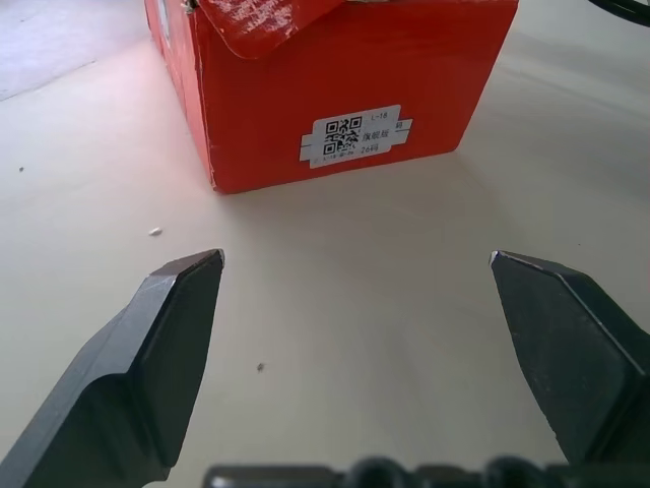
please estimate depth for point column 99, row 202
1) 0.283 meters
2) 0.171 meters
2

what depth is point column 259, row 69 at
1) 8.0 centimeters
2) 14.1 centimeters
2

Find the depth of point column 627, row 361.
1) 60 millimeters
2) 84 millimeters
1

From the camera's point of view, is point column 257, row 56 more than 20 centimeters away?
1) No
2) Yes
1

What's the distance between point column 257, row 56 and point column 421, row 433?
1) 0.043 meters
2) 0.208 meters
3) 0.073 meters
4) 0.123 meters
4

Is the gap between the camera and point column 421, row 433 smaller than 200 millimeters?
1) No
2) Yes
2

